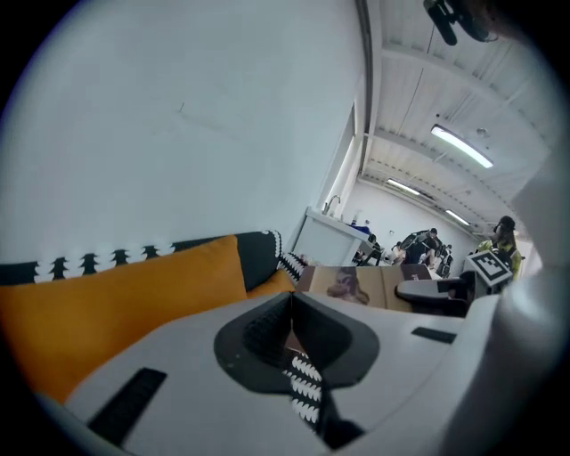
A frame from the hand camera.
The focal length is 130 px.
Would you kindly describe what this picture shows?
A fisheye view across a white surface shows dark gripper parts in the foreground, an orange cushion against a pale wall on the left, and several people in a bright room with ceiling lights in the distance.
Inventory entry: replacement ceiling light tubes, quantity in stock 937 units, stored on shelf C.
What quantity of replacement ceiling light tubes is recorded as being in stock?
937 units
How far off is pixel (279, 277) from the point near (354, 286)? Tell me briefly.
Best guess: 426 millimeters.
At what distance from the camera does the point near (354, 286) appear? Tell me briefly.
205 millimeters or so.
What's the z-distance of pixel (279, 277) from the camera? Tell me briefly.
About 583 millimeters.
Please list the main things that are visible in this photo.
Orange cushion, white table, gripper parts, cardboard box, people, ceiling lights, faucet
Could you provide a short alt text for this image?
A wide-angle view from a gripper shows an orange cushion beside a white surface, with people in the background.
